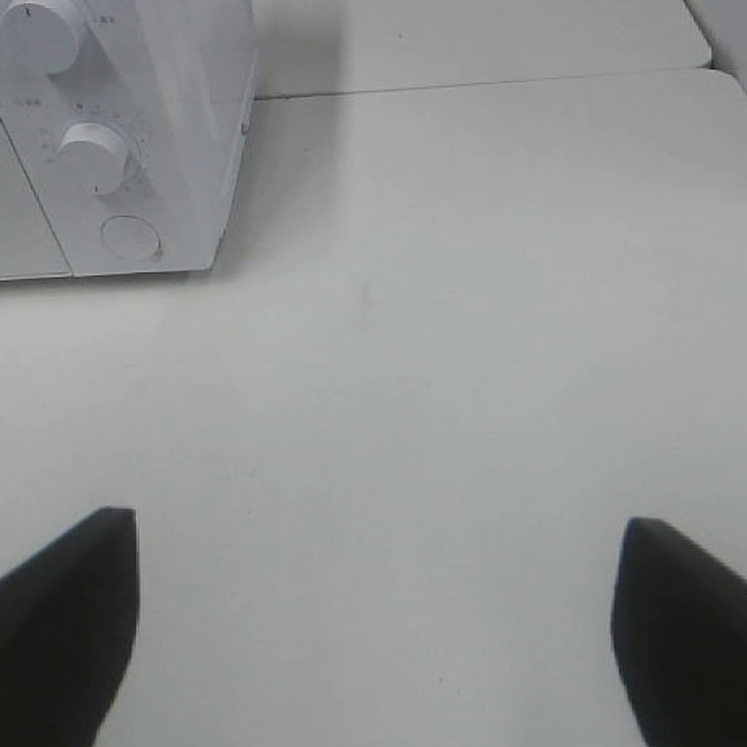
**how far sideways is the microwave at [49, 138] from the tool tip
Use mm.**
178 millimeters left

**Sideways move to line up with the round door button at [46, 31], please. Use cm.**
15.6 centimeters left

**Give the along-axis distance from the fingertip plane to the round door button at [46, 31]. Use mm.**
329 millimeters

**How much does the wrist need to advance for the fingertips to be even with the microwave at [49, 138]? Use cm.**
37.2 centimeters

